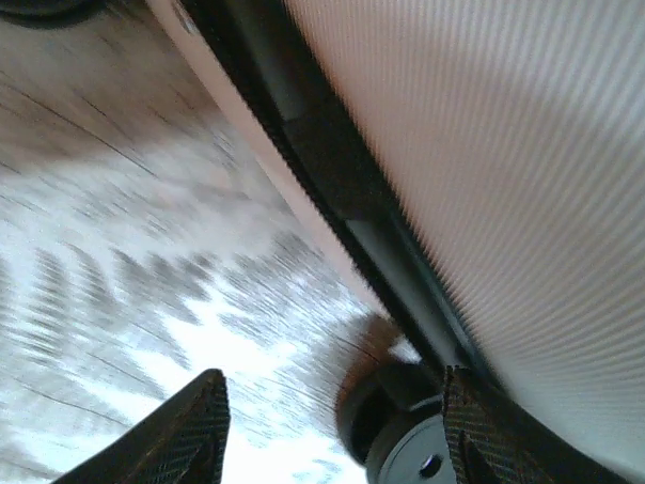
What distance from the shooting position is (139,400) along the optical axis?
0.181 m

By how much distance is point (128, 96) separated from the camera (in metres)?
0.165

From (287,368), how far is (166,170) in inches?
4.23

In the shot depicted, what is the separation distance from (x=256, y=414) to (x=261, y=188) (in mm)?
108

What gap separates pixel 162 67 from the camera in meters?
0.168

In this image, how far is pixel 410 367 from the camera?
0.212 m

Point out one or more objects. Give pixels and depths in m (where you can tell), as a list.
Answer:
- black wheel [409, 454]: 0.184 m
- ribbed shell [521, 182]

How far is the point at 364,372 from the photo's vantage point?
219 mm

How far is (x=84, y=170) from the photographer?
163mm

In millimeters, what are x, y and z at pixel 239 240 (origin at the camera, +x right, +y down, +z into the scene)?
(-37, 0, 188)

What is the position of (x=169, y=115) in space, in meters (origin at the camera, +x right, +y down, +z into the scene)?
(-0.063, -0.052, 0.171)

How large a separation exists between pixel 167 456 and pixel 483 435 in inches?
2.08

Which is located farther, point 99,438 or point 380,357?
point 380,357

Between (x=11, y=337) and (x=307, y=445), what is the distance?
0.141 meters

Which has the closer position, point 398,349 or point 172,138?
point 172,138

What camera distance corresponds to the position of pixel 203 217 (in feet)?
0.593

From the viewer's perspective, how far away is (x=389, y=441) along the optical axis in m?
0.183
